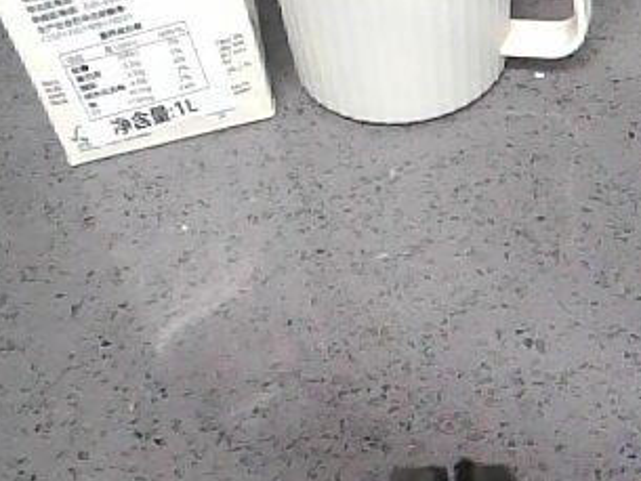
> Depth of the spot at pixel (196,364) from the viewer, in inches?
11.7 inches
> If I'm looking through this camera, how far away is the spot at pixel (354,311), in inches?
11.8 inches
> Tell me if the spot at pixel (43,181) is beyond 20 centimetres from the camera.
yep
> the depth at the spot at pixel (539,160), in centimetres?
33.3 centimetres
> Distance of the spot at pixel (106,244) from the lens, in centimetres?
33.4 centimetres
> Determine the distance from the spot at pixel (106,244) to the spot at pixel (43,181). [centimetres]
4.1 centimetres
